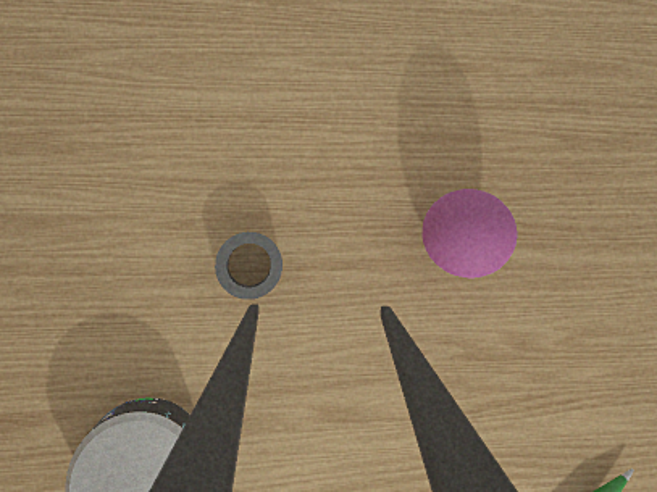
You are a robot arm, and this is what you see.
Q: image from the wrist: is it up or down to get on the can
Tell me briefly.
A: Needs to go down.
Q: From the wrist camera, does the can show up left or right of the gripper? Tell me briefly.
A: Looks like left.
Q: From the wrist camera view, how far is the ball from the fingertips? A rough figure will do. Tell me briefly.
A: Roughly 159 millimeters.
Q: The roll of tape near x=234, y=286: left or right of the hand? Answer in a sentence.
A: Pretty sure it's left.
